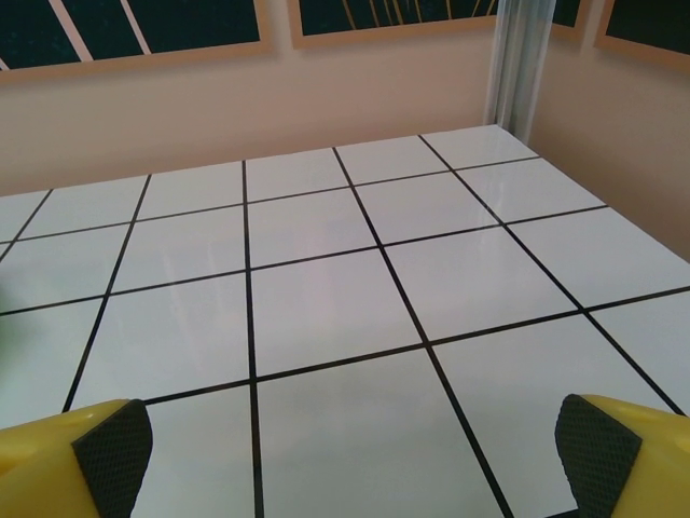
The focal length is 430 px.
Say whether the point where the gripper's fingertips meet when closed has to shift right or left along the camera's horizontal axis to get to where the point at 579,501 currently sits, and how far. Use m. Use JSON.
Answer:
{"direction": "right", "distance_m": 0.046}

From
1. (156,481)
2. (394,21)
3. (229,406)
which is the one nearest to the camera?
(156,481)

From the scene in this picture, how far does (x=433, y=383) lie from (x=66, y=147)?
1.435 ft

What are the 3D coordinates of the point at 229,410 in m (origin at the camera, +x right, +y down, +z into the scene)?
(-0.060, 0.076, 0.220)

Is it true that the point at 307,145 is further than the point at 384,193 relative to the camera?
Yes

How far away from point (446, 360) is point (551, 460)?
0.068 metres

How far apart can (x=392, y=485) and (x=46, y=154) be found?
465 millimetres

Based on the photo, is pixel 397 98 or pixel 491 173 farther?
pixel 397 98

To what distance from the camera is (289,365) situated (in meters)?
0.241

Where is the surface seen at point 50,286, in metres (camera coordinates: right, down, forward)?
(-0.218, 0.017, 0.312)

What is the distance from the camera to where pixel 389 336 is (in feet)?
0.830

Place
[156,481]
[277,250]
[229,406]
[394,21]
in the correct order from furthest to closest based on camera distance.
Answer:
[394,21], [277,250], [229,406], [156,481]

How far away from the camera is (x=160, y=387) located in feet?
0.768

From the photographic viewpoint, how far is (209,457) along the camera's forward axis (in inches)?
7.89

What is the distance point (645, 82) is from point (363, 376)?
324 millimetres

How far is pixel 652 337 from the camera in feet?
0.785

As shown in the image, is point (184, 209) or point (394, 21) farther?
point (394, 21)

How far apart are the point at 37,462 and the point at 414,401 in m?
0.177

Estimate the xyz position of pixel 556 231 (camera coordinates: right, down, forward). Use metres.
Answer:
(0.163, -0.025, 0.325)

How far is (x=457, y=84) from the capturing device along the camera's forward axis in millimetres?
485

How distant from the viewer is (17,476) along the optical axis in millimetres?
62

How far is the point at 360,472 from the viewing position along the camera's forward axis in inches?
7.50

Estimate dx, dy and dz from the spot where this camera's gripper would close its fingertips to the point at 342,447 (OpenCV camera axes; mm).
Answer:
(-3, 52, 108)

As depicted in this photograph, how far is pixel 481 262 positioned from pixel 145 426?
25.4cm

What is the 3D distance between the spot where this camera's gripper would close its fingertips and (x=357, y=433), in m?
0.122

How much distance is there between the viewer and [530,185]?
1.260 feet

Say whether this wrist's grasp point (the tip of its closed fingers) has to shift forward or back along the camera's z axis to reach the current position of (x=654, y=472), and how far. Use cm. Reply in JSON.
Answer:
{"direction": "back", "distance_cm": 2.8}
